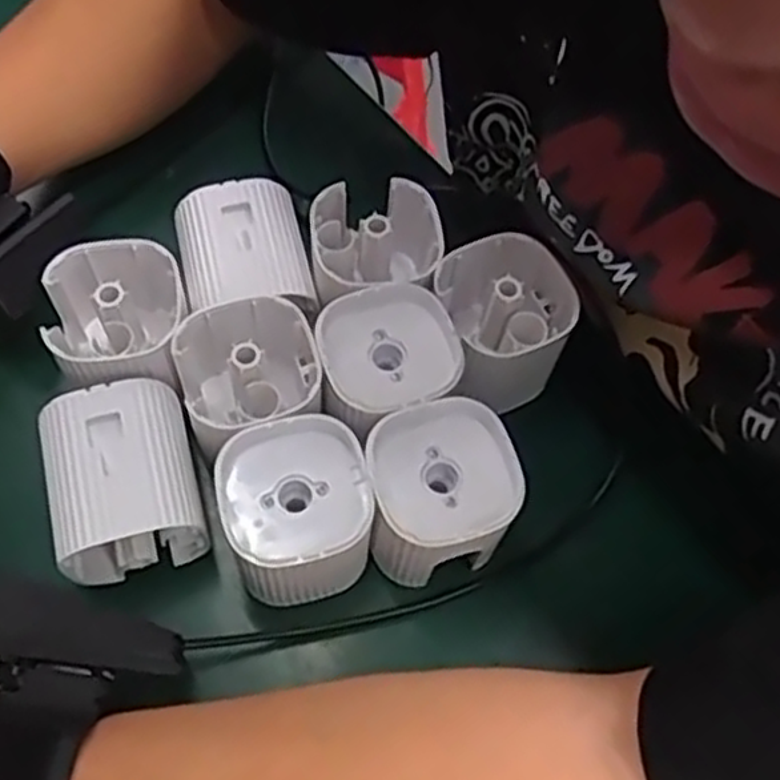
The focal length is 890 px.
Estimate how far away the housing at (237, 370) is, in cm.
37.0
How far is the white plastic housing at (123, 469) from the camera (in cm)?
34.7
